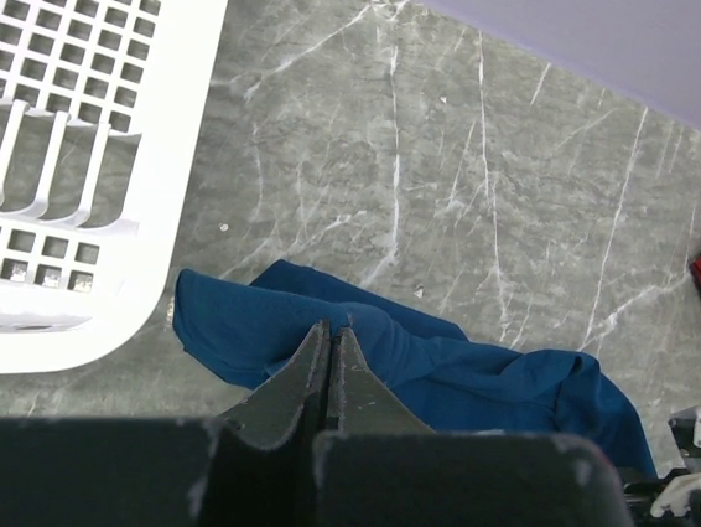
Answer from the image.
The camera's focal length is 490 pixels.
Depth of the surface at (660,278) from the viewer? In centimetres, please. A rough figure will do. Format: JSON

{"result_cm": 55}

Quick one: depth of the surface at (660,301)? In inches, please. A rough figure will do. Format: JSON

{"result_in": 21}

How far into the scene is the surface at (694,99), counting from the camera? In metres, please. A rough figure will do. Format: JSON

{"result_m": 0.57}

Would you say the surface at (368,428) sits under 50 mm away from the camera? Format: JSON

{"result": false}

